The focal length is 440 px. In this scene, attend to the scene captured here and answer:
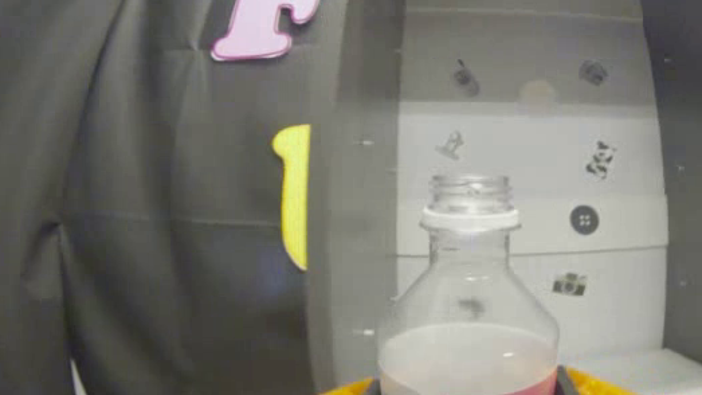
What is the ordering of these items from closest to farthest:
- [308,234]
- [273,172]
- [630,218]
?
1. [308,234]
2. [630,218]
3. [273,172]

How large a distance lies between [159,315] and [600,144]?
91.1cm

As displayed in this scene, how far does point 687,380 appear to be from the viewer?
335 millimetres

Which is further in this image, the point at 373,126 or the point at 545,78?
the point at 545,78

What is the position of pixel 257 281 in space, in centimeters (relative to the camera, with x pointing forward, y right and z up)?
(81.1, -18.8, -18.3)

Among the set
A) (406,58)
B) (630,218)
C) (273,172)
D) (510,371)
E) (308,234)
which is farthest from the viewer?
(273,172)

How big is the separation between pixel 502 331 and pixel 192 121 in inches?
34.80

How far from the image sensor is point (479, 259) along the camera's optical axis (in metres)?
0.121

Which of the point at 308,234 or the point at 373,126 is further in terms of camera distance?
the point at 373,126

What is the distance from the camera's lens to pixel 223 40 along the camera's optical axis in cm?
89.5

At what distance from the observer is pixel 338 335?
0.262 meters

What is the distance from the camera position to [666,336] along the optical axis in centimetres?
45.2

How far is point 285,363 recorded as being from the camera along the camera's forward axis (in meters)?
0.788

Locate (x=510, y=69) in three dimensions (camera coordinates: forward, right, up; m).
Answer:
(0.563, 0.226, 0.212)

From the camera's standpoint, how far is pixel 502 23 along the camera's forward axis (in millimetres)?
575

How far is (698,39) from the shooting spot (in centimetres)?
35.8

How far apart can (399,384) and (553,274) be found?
471 mm

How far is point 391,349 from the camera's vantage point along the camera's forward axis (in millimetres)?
123

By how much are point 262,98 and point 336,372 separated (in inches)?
28.48

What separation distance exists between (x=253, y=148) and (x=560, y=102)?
582 millimetres

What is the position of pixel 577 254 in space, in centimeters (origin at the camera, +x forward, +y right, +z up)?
(50.7, 29.5, -9.2)

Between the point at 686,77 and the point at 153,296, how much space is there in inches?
41.07

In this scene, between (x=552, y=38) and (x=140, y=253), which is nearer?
(x=552, y=38)
